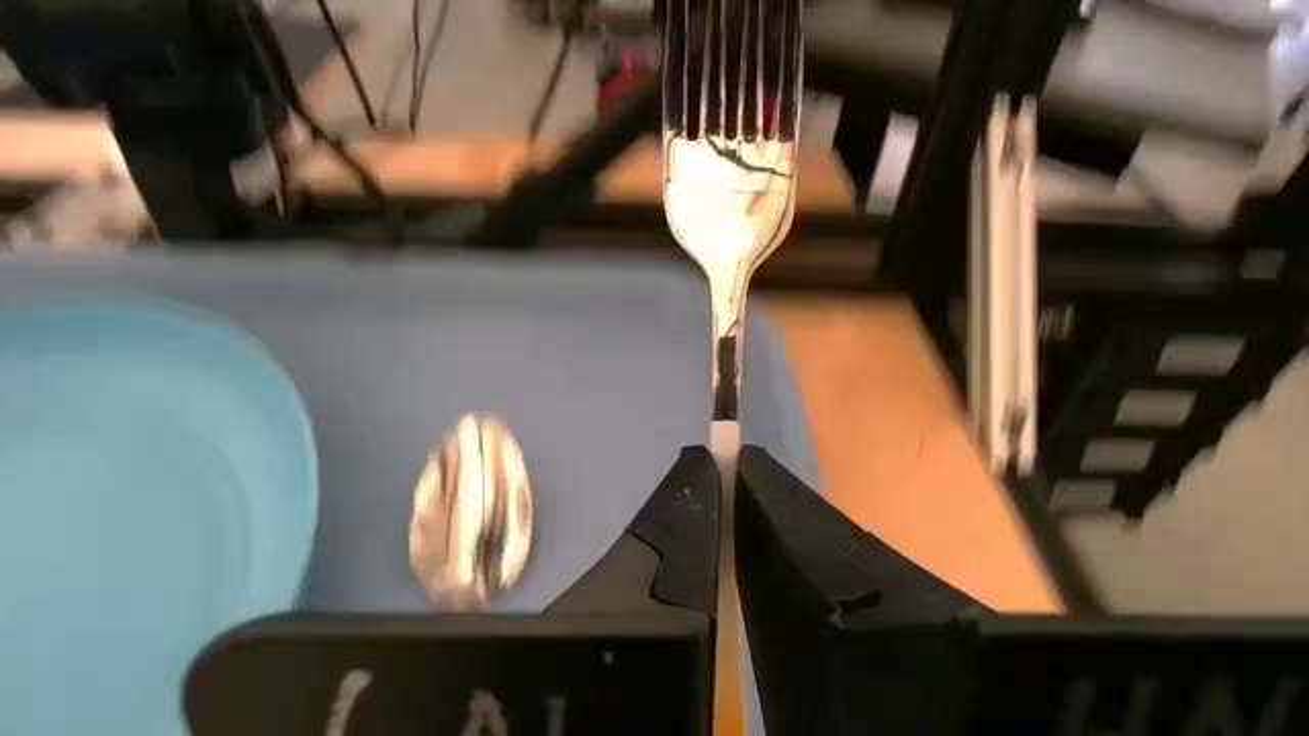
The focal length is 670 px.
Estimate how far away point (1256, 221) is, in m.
0.391
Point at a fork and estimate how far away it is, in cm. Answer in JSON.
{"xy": [733, 52], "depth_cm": 10.2}
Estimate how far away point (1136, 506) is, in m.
0.455
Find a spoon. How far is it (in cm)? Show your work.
Pixel: (471, 524)
Edge pixels: (414, 512), (530, 512)
Size in pixels = 530 − 414 = 116 px
Actual size ≈ 3.9 cm
Depth = focal length × actual size / size in pixels = 670 × 3.9 / 116 = 22.5 cm
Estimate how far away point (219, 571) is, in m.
0.213
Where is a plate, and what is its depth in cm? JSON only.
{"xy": [160, 458], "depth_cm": 24.1}
